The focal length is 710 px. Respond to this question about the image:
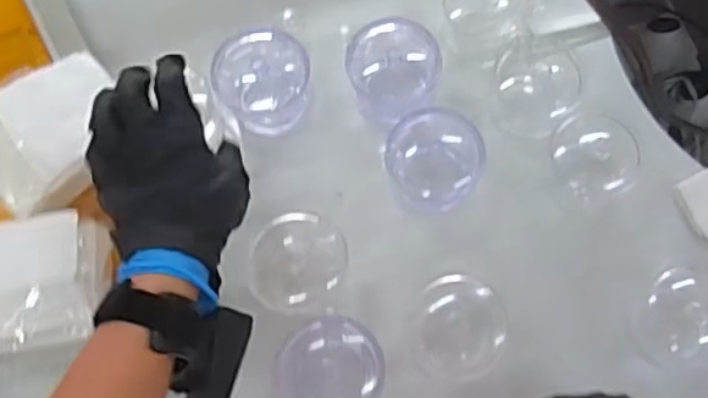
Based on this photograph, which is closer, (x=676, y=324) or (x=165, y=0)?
(x=676, y=324)

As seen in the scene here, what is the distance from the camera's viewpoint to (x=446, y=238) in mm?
633

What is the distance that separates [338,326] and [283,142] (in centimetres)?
20.6

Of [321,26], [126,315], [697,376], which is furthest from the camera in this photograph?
[321,26]

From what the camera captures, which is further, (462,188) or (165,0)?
(165,0)

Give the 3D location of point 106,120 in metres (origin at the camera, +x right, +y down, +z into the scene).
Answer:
(-0.166, -0.054, 0.504)

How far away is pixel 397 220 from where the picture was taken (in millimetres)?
632

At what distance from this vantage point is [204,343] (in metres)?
0.456

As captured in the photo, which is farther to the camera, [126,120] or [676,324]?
[676,324]

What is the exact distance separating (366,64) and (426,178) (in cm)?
12.2

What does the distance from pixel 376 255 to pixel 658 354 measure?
25.2 centimetres

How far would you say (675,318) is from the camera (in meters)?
0.570

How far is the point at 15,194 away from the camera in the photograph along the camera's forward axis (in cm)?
58.4

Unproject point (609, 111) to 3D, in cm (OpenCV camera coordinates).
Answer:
(23.4, -8.0, 62.6)

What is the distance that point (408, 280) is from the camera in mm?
626

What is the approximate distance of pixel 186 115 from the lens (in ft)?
1.675

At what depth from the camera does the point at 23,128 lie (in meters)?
0.597

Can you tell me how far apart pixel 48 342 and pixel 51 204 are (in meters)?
0.112

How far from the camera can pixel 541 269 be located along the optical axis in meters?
0.622

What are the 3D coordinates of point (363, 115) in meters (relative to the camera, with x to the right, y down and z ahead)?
(0.010, -0.080, 0.676)

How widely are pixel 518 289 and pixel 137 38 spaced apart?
0.417m

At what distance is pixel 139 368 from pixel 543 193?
0.372 m

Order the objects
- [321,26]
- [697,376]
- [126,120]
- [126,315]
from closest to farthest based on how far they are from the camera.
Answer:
[126,315] < [126,120] < [697,376] < [321,26]
